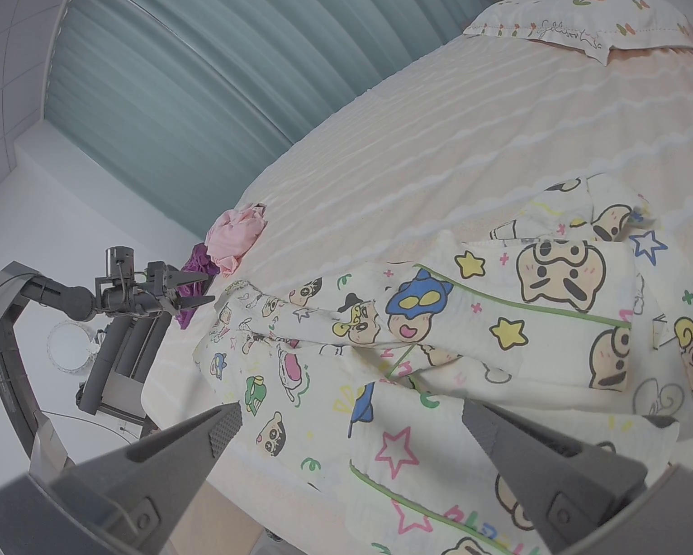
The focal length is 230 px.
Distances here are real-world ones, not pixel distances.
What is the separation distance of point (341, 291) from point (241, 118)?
1763mm

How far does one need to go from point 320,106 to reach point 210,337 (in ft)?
4.983

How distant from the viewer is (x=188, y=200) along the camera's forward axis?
1964 mm

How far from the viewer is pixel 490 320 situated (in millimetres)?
125

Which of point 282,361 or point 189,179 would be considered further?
point 189,179

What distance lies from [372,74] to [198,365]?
1599 millimetres

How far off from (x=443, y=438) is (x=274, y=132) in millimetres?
1833

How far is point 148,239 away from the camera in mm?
1953

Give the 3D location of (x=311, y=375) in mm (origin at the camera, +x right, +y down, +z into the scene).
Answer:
(-29, 83, 187)

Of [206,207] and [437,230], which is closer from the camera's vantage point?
[437,230]

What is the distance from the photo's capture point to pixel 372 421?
11.6cm

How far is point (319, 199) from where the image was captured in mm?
452

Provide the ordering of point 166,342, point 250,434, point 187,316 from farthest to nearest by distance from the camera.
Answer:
1. point 166,342
2. point 187,316
3. point 250,434

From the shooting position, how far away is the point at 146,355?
5.339ft

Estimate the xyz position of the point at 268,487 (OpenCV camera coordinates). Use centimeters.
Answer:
(-7.4, 19.4, 16.3)

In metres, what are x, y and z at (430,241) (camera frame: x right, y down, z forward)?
(0.079, -0.035, 0.212)

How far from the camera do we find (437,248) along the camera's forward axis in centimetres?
16.4

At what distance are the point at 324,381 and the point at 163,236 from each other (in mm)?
2752

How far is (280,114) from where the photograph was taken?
4.445 feet

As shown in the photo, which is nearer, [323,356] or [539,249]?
[539,249]

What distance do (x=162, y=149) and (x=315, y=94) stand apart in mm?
1394

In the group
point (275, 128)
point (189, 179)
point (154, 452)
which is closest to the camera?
point (154, 452)

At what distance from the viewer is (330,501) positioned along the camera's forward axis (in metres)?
0.127
